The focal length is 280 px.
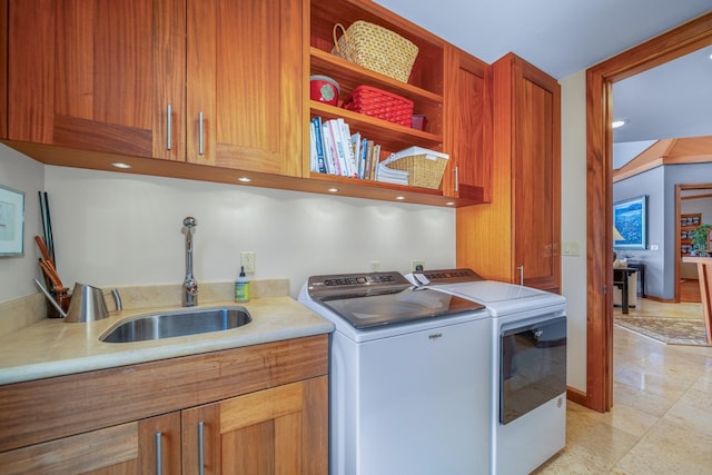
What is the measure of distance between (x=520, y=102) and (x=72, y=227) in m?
2.56

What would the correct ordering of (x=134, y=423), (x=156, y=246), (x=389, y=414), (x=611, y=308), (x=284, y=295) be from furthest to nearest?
(x=611, y=308), (x=284, y=295), (x=156, y=246), (x=389, y=414), (x=134, y=423)

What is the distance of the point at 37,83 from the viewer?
0.86 m

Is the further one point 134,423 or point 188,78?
point 188,78

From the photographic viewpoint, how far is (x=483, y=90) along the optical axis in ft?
6.30

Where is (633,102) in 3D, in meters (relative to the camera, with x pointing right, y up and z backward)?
(2.63, 1.28, -2.65)

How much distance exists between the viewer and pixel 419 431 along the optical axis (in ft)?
3.59

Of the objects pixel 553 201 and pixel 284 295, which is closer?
pixel 284 295

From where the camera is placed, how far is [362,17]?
1.48 metres

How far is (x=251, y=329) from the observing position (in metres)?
0.96

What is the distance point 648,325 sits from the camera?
3.94 metres

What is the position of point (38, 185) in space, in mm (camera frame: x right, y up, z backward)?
(-1244, 205, -1094)

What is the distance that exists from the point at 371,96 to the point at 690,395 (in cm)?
327

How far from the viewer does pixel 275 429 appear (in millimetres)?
950

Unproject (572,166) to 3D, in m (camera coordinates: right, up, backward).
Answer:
(1.63, 0.54, -2.11)

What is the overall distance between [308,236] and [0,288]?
116 centimetres

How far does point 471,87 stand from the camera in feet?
6.08

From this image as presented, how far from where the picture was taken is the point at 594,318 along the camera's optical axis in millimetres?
1976

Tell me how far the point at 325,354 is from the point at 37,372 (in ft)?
2.51

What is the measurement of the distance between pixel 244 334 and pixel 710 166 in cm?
833

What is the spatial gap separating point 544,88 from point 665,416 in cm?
244

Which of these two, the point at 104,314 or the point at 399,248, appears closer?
the point at 104,314

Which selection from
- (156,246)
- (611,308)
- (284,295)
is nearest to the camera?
(156,246)
